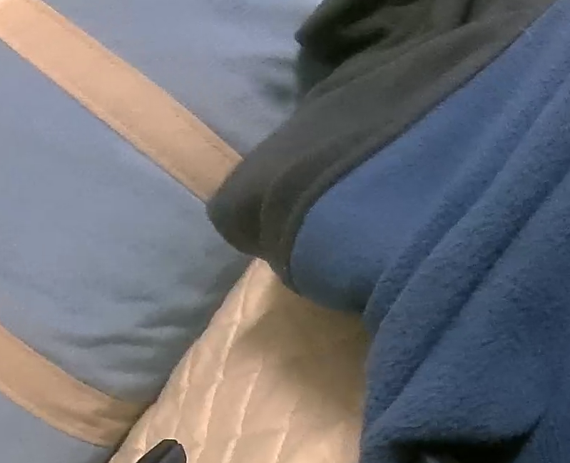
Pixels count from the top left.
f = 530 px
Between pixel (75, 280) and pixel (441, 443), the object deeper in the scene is pixel (75, 280).
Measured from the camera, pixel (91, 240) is 35 cm away.
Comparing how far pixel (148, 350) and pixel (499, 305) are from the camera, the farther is pixel (148, 350).
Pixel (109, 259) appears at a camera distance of 35 cm.
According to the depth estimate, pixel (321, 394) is 25 cm from the camera.
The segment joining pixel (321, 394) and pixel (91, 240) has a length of 20 cm.
